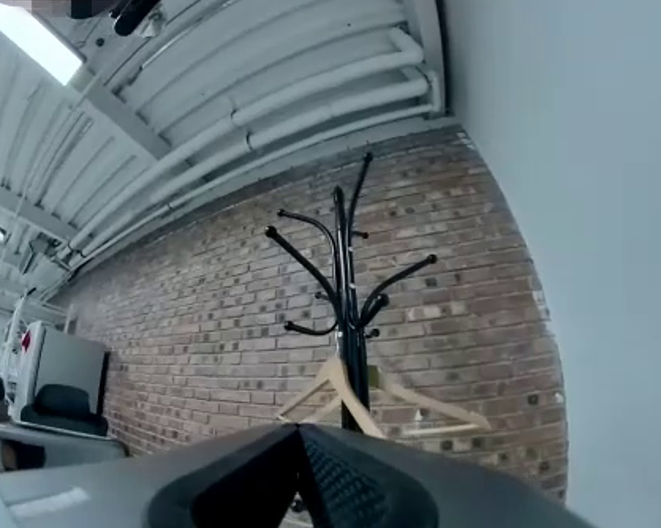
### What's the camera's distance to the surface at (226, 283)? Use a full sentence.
The surface at (226, 283) lies at roughly 118.7cm from the camera.

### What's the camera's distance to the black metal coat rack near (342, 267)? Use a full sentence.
The black metal coat rack near (342, 267) lies at roughly 52.3cm from the camera.

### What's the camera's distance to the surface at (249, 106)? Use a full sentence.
The surface at (249, 106) lies at roughly 109.4cm from the camera.

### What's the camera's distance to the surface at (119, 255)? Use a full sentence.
The surface at (119, 255) lies at roughly 188.6cm from the camera.

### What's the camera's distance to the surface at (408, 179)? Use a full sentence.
The surface at (408, 179) lies at roughly 114.8cm from the camera.

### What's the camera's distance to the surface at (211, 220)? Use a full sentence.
The surface at (211, 220) lies at roughly 150.6cm from the camera.

